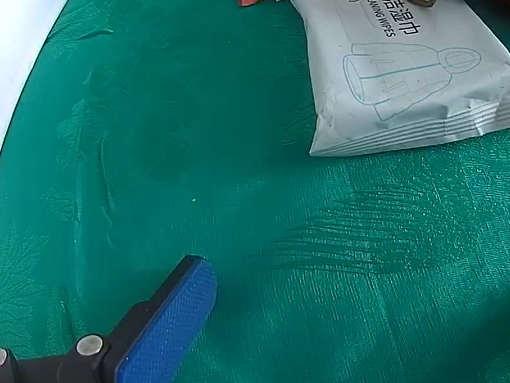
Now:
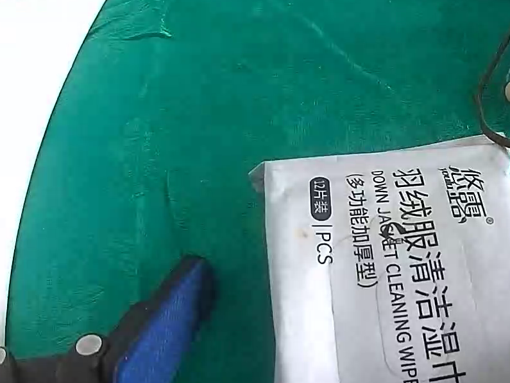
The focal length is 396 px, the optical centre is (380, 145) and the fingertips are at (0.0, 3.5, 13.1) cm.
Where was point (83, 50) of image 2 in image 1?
[42, 52]
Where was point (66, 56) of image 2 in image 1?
[28, 58]
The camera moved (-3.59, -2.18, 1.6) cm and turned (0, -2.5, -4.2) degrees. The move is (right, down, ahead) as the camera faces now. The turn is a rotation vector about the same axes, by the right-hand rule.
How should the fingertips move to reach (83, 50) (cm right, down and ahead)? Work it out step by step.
Match in image 1: (42, 52)
Lens distortion: too large to triangulate
Estimated depth ≈ 18.1 cm
Right of the camera ≈ -17.7 cm
Down from the camera ≈ -5.6 cm
From the fingertips = (right, down, depth) - fingertips = (-17.7, -5.6, 18.1) - (0.0, 3.5, 13.1) = (-17.7, -9.1, 5.0) cm
Would closing now pinch that exact spot? no
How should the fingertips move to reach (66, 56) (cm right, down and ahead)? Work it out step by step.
Match in image 1: (28, 58)
Lens distortion: too large to triangulate
Estimated depth ≈ 16.7 cm
Right of the camera ≈ -17.8 cm
Down from the camera ≈ -5.0 cm
From the fingertips = (right, down, depth) - fingertips = (-17.8, -5.0, 16.7) - (0.0, 3.5, 13.1) = (-17.8, -8.5, 3.6) cm
Would closing now pinch that exact spot? no
